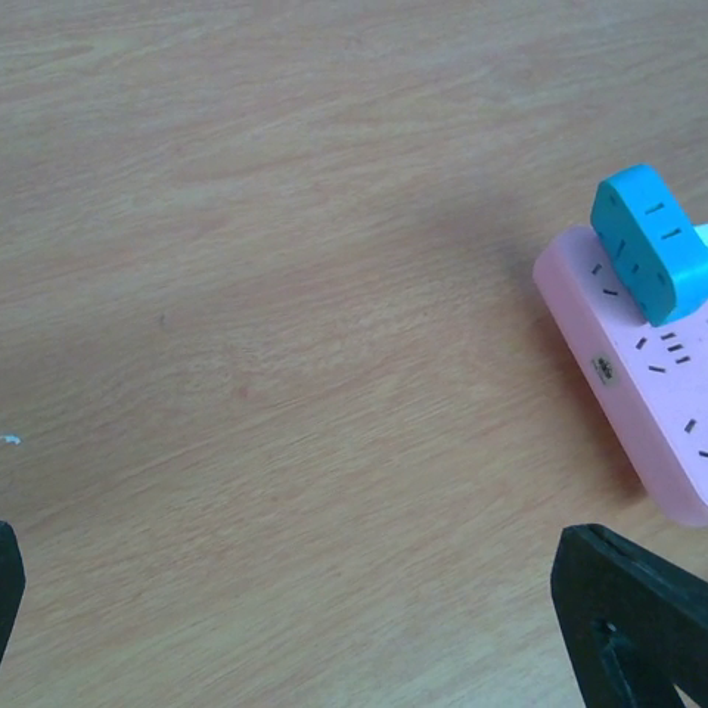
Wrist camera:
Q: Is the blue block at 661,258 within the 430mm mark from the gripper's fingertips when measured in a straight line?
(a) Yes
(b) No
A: a
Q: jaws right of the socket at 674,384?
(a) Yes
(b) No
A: b
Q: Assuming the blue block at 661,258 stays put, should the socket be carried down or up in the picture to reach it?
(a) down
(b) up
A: b
